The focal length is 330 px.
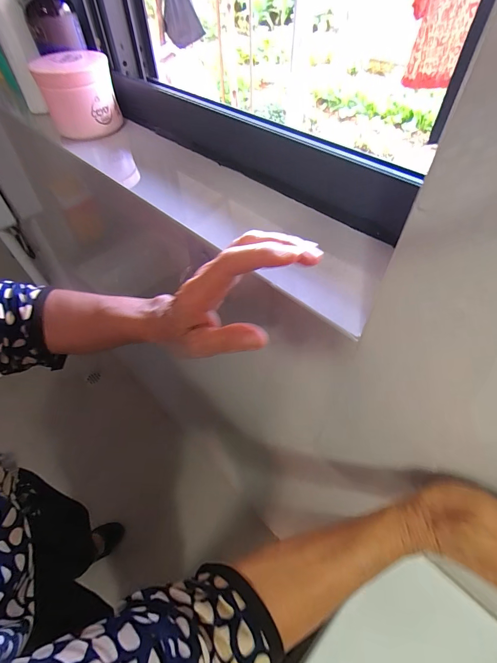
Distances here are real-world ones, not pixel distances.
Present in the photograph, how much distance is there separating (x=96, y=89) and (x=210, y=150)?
0.606 feet

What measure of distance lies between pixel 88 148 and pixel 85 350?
1.190ft

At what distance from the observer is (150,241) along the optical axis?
1.757 metres

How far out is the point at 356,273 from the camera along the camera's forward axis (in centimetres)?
38.8

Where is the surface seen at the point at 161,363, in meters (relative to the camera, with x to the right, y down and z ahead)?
(-0.386, 0.139, 1.451)

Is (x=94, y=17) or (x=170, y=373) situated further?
(x=170, y=373)

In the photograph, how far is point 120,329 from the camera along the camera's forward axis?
29.4cm

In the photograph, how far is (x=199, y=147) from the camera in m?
0.461

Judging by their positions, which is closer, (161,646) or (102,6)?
(161,646)

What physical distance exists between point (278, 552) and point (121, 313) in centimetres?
24.4

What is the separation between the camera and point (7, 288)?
1.058ft

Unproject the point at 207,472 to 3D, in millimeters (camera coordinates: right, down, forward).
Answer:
(-155, 536, 1247)

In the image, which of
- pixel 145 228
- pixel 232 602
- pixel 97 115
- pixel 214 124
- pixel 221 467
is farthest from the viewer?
pixel 145 228

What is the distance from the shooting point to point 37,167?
4.909 ft

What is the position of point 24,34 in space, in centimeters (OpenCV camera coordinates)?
(-33.0, -43.8, 48.4)

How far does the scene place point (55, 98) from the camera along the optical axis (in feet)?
1.482

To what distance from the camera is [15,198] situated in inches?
47.59

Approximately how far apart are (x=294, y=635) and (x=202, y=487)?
105.7 cm

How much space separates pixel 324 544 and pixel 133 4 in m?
0.753

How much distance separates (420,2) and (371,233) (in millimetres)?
2381

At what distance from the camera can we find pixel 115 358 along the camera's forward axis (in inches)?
58.36

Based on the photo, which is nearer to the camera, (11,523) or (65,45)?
(11,523)

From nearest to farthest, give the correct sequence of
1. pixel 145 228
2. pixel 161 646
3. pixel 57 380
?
pixel 161 646 < pixel 57 380 < pixel 145 228
